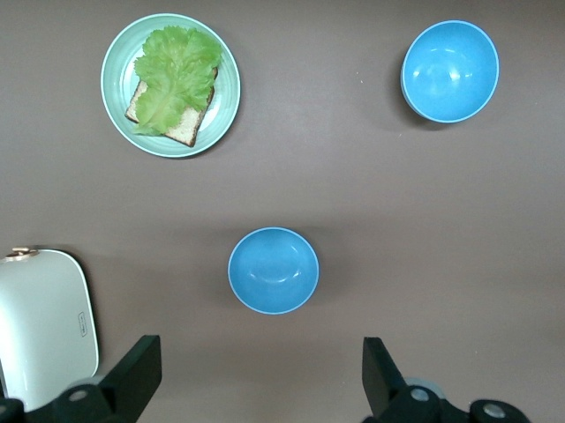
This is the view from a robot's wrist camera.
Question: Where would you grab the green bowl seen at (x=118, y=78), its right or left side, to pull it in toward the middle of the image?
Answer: Right

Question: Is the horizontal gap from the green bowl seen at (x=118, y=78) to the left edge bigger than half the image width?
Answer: No

